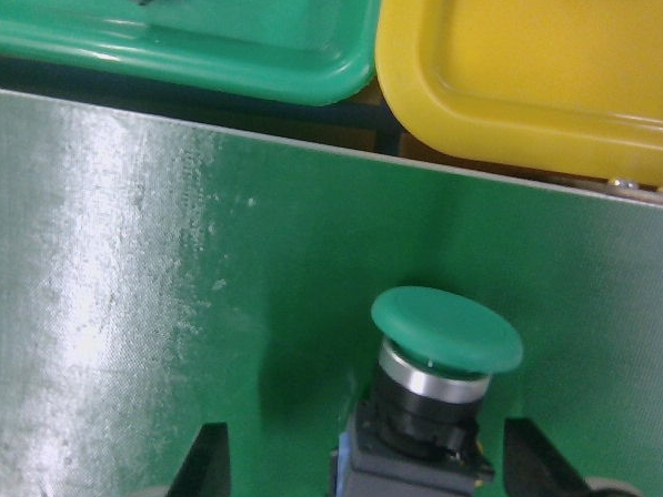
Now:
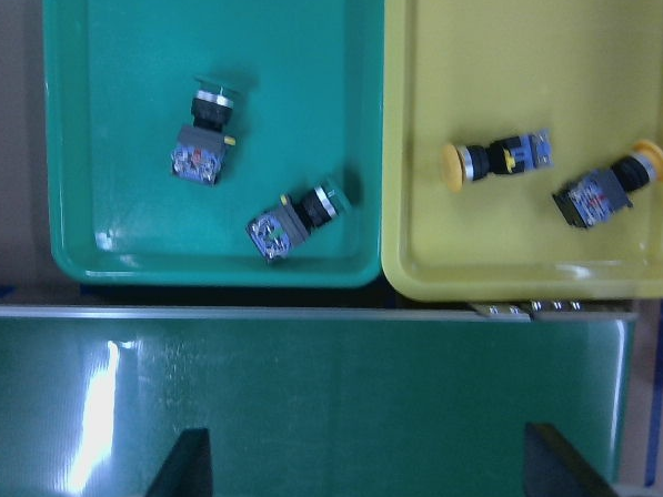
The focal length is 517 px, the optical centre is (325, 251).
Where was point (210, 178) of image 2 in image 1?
out of view
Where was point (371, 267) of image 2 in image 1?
[353, 67]
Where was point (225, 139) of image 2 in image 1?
out of view
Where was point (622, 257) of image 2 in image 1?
out of view
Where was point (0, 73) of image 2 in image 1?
out of view
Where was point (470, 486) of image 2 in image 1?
out of view
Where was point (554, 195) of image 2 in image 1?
out of view
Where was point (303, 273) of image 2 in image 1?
[204, 55]
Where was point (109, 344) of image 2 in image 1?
out of view
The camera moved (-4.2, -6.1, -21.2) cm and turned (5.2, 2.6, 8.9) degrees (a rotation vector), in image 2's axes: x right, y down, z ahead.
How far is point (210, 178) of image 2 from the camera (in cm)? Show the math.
Same point in image 1: out of view, so can't triangulate
Depth ≈ 37.6 cm
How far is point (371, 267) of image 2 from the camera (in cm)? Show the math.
Same point in image 1: (353, 67)
Lens distortion: small
Without the rotation = (353, 67) rotated by (-5.2, -2.6, -8.9) degrees = (305, 118)
Parallax in y = 118 − 267 = -149 px
Pixels from centre = 118 − 251 = -133 px
Depth = (focal length × move down − pixels from centre × move ahead) ÷ parallax = (517 × (-6.1) − (-133) × (-21.2)) ÷ (-149) = (-3153.7 − 2819.6) ÷ (-149) = -5973.3 ÷ (-149) = 40.1 cm
